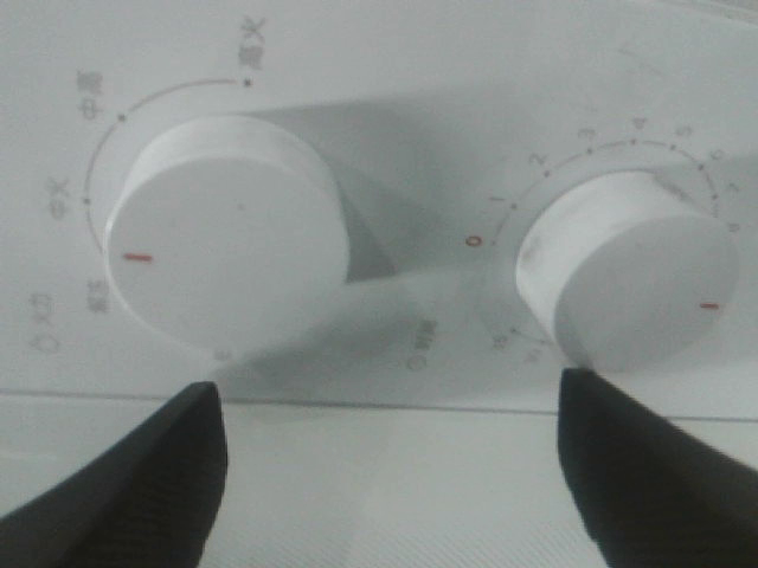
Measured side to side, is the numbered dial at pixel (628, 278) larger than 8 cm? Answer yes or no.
No
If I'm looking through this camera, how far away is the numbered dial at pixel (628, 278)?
10.9 cm
